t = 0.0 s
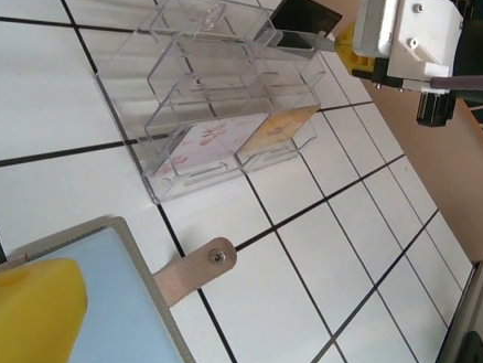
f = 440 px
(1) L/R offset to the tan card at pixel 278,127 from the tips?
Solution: Left 1.5 centimeters
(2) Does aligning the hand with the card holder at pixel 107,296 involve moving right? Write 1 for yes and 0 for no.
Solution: 0
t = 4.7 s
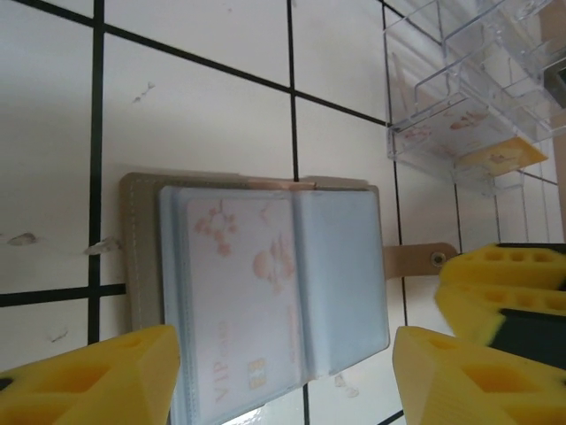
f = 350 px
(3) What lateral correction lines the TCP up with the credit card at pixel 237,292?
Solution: Left 2.0 centimeters
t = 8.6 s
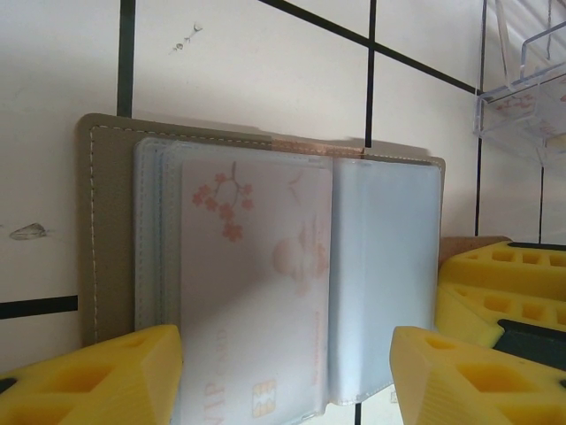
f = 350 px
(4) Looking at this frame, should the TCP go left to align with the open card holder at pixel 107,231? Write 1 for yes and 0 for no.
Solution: 1
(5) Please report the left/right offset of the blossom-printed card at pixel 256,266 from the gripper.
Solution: Left 0.9 centimeters
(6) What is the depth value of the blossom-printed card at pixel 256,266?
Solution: Roughly 10.9 centimeters
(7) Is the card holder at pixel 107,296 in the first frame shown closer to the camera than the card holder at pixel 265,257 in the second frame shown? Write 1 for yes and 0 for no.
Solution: 0
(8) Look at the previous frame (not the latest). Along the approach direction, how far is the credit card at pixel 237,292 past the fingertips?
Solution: Roughly 5.0 centimeters
